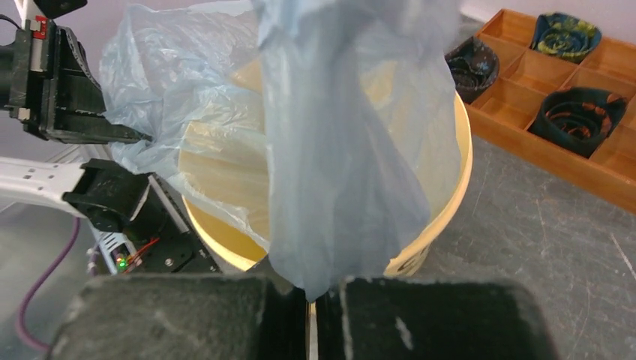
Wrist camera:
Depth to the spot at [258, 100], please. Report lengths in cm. Roughly 28.7 centimeters.
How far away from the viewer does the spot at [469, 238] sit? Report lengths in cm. Roughly 43.6 centimeters.
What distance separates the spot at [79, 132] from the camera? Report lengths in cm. Roughly 29.7 centimeters.
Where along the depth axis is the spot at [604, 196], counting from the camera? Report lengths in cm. Roughly 43.1 centimeters.
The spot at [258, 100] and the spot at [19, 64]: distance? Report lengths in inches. Roughly 7.8 inches.
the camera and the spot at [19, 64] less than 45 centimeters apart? Yes.
